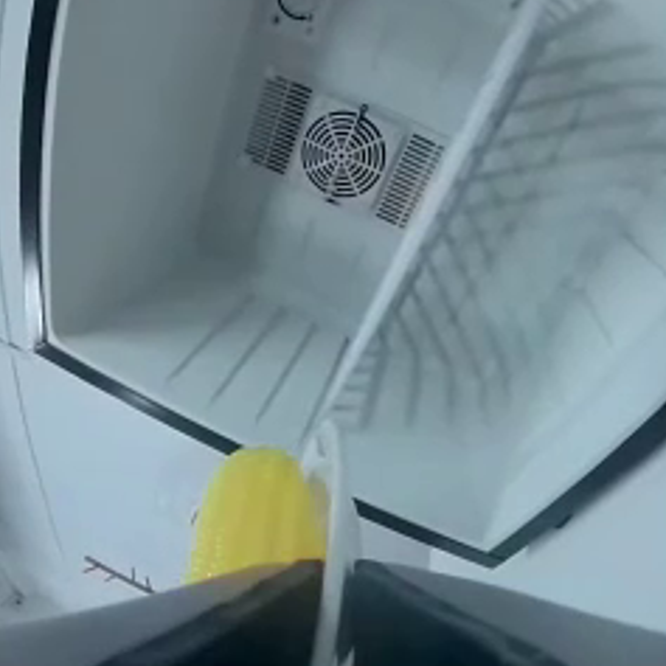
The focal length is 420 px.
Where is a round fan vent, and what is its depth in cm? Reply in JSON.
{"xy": [344, 147], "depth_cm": 37.2}
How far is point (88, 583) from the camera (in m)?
2.767
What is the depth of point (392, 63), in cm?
33.3
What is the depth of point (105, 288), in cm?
34.7
